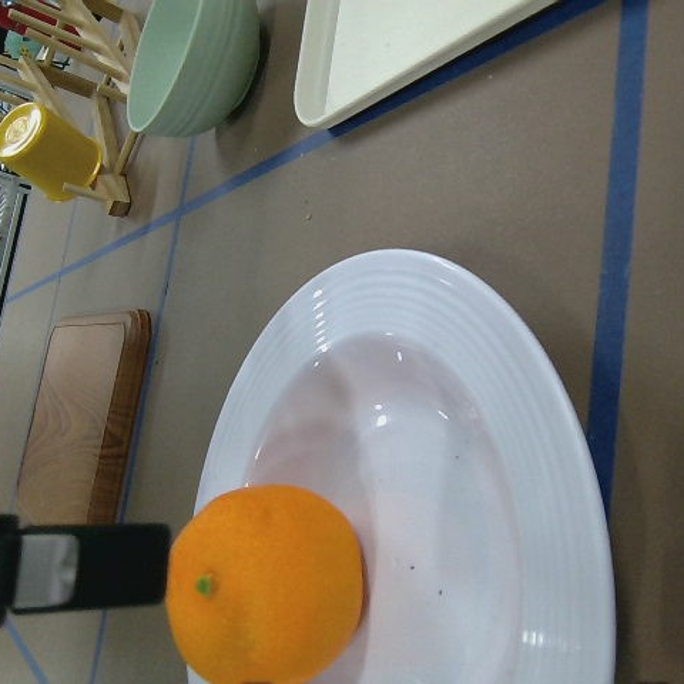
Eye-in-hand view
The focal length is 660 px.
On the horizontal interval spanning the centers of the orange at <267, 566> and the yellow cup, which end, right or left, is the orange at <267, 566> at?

right

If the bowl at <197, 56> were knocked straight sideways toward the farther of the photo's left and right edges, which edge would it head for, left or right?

right

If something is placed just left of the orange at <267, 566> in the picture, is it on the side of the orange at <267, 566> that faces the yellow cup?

yes

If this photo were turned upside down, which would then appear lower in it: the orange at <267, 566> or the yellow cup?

the yellow cup

